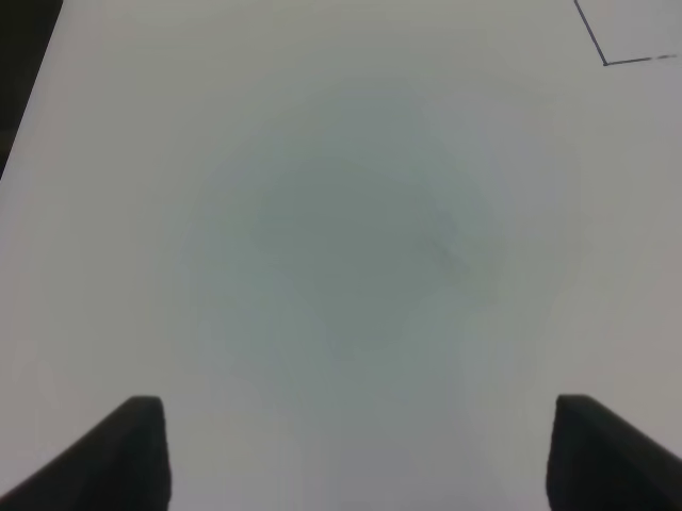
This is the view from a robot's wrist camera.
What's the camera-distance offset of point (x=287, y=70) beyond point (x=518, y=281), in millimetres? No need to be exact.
131 mm

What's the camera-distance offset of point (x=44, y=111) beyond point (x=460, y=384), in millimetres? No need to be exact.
165 mm

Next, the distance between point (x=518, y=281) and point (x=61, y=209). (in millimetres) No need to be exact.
317 mm

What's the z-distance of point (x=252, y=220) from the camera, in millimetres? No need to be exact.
439 mm

